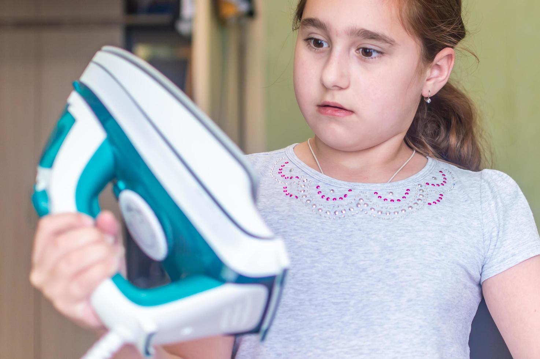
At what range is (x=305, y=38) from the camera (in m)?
0.70

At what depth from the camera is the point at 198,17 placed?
1452 millimetres

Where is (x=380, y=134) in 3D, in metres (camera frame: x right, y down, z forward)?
(0.15, -0.06, 0.73)

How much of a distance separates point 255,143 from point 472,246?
0.88m

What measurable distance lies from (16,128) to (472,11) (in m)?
1.49

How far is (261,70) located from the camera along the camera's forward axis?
4.99 feet

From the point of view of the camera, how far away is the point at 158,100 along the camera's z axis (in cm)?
42

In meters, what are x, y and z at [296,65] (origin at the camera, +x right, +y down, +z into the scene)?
(0.04, -0.15, 0.70)

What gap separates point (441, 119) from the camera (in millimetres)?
919

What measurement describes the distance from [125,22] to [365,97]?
3.90 feet

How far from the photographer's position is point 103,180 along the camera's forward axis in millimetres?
469

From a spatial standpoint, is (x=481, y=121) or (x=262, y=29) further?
(x=262, y=29)

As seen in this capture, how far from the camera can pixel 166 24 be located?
1.67m

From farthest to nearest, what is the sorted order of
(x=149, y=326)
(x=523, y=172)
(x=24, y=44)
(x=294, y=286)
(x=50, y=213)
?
(x=24, y=44)
(x=523, y=172)
(x=294, y=286)
(x=50, y=213)
(x=149, y=326)

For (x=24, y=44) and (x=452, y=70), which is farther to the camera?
(x=24, y=44)

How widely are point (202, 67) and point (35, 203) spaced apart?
102 centimetres

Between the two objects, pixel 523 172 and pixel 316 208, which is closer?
pixel 316 208

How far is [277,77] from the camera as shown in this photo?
1443 mm

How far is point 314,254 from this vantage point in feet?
2.32

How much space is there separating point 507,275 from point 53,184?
0.60 m

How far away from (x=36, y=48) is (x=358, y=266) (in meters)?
1.53

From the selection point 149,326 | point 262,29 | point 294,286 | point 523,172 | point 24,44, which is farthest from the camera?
point 24,44

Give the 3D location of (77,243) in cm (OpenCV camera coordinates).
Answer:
(-14, 5, 39)
